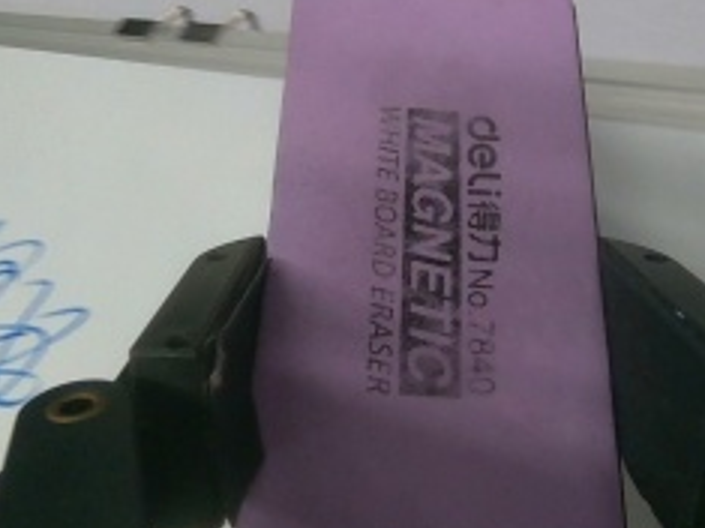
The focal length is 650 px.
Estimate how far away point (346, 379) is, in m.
0.09
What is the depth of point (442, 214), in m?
0.09
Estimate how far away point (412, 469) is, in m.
0.08
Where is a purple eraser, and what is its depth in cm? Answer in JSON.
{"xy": [430, 505], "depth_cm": 8.1}
